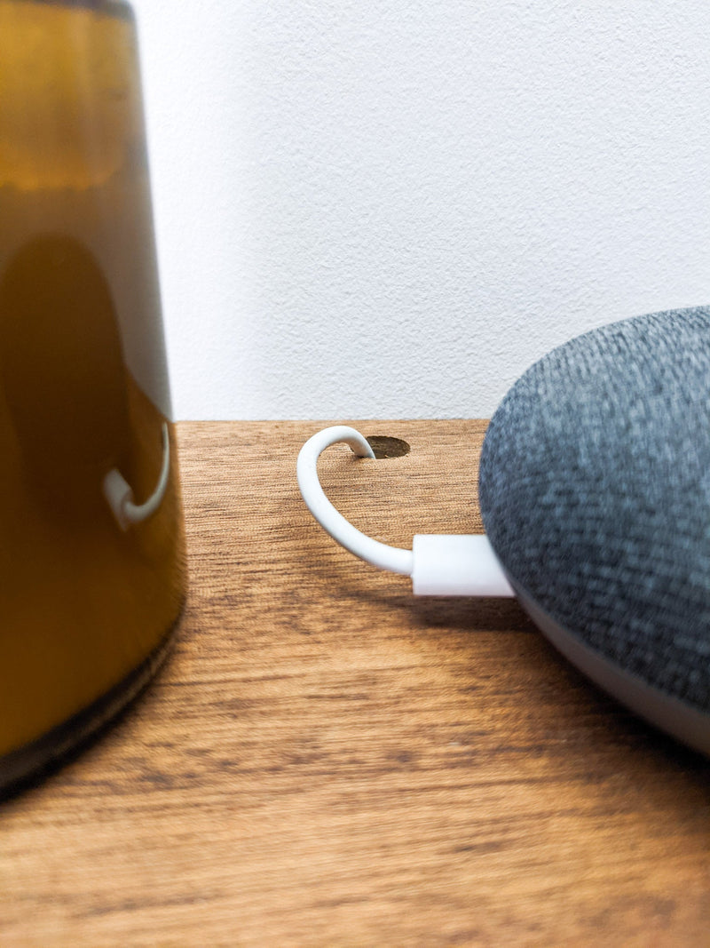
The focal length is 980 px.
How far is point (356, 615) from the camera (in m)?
0.152
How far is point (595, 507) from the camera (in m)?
0.117
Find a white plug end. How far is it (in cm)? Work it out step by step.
Location: (456, 566)
Edges: (414, 557), (509, 583)
Apparent span = sqrt((509 - 414)**2 + (583 - 557)**2) = 98 px
True span ~ 1.5 cm
Distance = focal length * true span / apparent span = 980 * 1.5 / 98 = 15.0 cm
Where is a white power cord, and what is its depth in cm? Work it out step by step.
Location: (427, 550)
Edges: (298, 463), (512, 595)
Apparent span = sqrt((512 - 298)**2 + (595 - 463)**2) = 251 px
True span ~ 3.8 cm
Distance = focal length * true span / apparent span = 980 * 3.8 / 251 = 14.8 cm
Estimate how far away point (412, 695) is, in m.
0.135
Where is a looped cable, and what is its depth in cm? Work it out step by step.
Location: (328, 510)
Edges: (310, 438), (389, 570)
Apparent span = sqrt((389 - 310)**2 + (570 - 438)**2) = 154 px
True span ~ 2.5 cm
Distance = focal length * true span / apparent span = 980 * 2.5 / 154 = 15.9 cm
